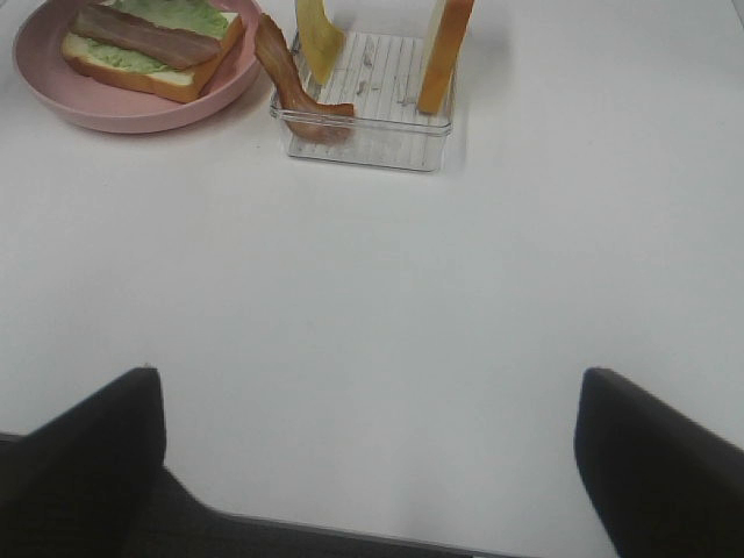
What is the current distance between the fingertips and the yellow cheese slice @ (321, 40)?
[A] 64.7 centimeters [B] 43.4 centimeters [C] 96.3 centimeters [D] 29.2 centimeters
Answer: [B]
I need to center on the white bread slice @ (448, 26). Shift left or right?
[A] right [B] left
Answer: [A]
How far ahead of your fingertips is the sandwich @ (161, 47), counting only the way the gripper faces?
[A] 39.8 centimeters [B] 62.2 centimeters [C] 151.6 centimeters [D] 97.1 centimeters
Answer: [A]
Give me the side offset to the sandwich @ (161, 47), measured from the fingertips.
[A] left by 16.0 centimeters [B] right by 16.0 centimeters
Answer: [A]
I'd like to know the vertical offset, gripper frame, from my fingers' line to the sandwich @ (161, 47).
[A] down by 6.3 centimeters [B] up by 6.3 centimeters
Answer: [B]
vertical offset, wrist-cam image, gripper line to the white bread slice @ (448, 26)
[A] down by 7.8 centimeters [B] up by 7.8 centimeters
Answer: [B]
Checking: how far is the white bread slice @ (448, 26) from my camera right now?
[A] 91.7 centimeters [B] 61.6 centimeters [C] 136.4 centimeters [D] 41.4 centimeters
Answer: [D]
